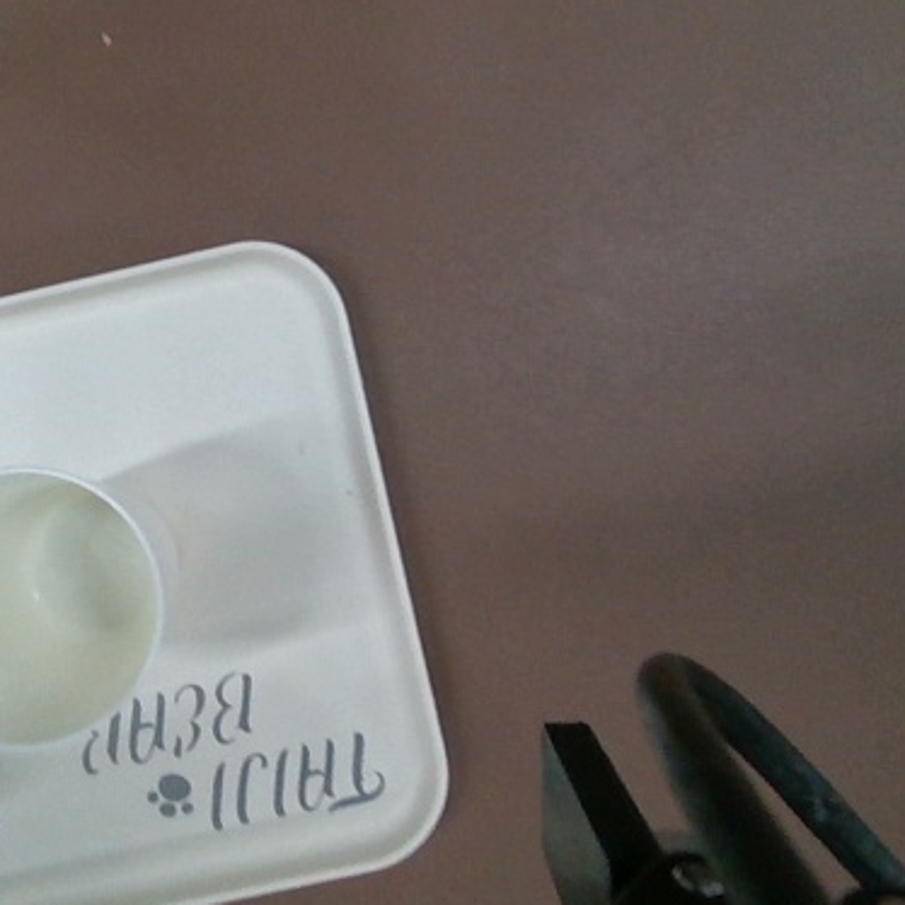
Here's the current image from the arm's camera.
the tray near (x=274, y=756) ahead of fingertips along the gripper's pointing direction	0.156 metres
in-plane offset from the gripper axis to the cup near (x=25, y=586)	0.094 metres left, 0.026 metres down
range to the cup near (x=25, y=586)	0.331 metres
